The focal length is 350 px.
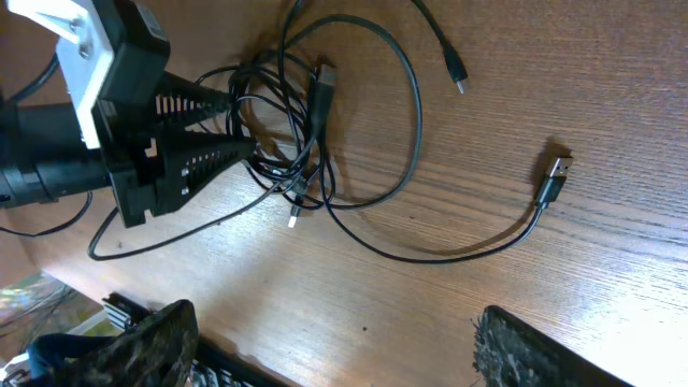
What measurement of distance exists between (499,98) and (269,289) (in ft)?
1.021

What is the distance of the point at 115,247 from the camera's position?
1.841 feet

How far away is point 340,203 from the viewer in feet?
0.990

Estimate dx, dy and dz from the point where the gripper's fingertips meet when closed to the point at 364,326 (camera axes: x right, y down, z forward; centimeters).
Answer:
(2.4, 9.8, 25.3)

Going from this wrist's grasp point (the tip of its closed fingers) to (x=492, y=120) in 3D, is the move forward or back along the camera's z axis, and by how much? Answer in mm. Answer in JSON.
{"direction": "forward", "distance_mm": 122}

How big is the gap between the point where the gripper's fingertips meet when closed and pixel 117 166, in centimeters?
16.9

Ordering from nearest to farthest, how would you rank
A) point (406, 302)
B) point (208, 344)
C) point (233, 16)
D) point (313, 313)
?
point (233, 16) → point (406, 302) → point (313, 313) → point (208, 344)

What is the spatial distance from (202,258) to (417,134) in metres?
0.331

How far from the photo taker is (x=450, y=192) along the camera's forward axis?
24.9 centimetres

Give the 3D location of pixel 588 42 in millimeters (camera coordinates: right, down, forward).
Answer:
(129, -78, 180)

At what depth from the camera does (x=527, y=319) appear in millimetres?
258

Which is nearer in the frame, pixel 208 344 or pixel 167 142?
pixel 167 142

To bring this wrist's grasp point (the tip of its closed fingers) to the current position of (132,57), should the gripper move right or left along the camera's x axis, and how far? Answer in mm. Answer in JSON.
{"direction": "left", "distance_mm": 102}

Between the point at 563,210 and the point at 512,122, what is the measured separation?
0.065 meters

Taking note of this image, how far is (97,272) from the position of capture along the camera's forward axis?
644 mm

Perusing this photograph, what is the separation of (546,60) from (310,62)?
0.157 metres

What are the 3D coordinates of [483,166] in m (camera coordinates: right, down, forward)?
(0.094, -0.018, 0.231)

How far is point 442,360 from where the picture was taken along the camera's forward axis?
1.035 ft

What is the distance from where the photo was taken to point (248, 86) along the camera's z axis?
0.300 metres

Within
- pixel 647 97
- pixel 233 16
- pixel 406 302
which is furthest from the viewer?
pixel 406 302

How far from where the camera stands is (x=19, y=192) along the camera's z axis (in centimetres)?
19.2

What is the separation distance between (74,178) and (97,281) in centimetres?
58.3

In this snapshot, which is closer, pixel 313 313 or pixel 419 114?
pixel 419 114

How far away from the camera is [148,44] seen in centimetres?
17.1

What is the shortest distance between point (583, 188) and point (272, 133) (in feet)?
0.768

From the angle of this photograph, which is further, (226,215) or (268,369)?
(268,369)

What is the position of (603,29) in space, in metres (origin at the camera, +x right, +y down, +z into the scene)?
(0.133, -0.083, 0.175)
